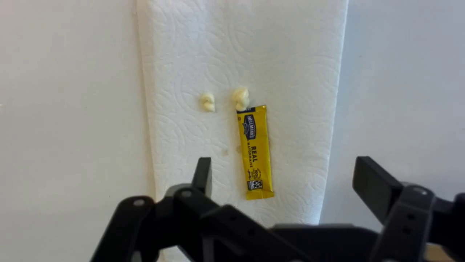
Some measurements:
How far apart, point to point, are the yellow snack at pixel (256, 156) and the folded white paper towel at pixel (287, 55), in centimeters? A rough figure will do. 10
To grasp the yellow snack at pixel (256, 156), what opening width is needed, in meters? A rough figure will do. 0.03
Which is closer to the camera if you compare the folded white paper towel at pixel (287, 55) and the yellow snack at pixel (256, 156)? folded white paper towel
